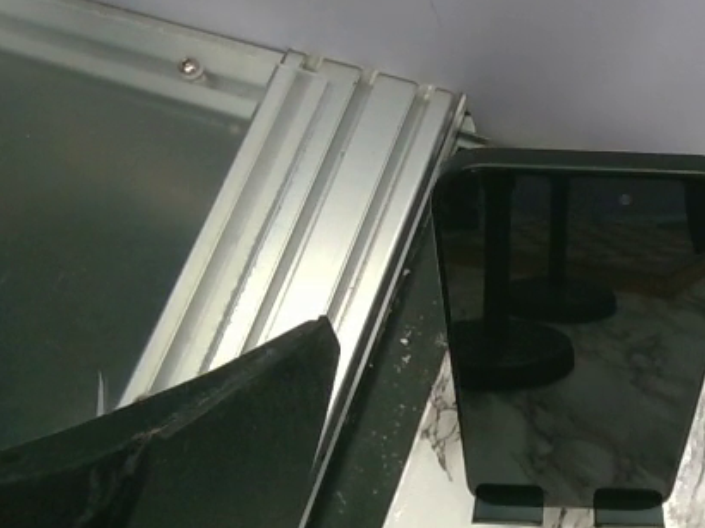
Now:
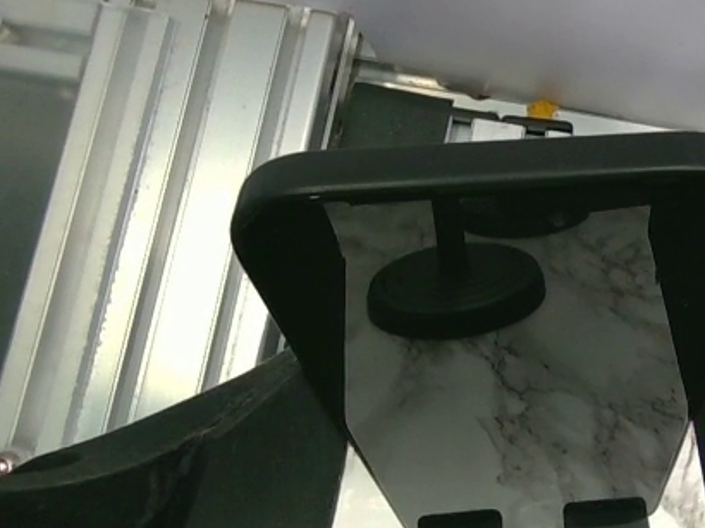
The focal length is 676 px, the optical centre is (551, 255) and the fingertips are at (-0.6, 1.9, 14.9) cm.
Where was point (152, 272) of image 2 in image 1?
[279, 273]
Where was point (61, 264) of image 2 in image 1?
[212, 256]
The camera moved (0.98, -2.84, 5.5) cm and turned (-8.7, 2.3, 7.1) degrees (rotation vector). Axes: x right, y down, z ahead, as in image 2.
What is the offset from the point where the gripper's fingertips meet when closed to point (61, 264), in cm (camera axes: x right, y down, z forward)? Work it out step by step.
Same point in image 1: (212, 256)
Lens distortion: small
Without the rotation = (212, 256) rotated by (8.7, -2.3, -7.1) degrees = (171, 197)
Disparity in x = 171 - 61 = 110 px
Pixels from centre = 171 - 551 = -380 px
Depth = (focal length * move right - pixels from centre * move ahead) / disparity = (676 * 0.98 - (-380) * 5.5) / 110 = (662.48 - (-2090)) / 110 = 2752.48 / 110 = 25.0 cm
Right of the camera ≈ -18.4 cm
Down from the camera ≈ 0.3 cm
Offset = (right, down, depth) - fingertips = (-18.4, 0.3, 25.0) - (-0.6, 1.9, 14.9) = (-17.8, -1.6, 10.1) cm
Would the fingertips close on that exact spot? no
